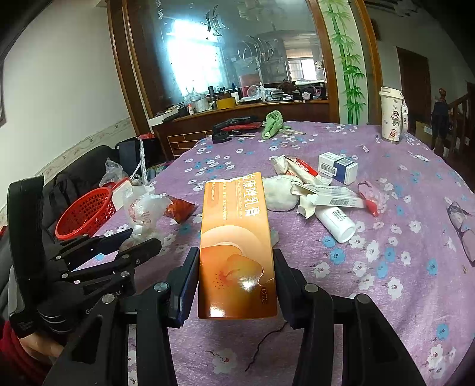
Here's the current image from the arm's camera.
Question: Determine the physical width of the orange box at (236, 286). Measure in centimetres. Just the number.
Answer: 4.5

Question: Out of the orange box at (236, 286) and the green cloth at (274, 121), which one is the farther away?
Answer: green cloth

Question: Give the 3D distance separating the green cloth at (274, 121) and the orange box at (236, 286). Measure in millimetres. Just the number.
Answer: 615

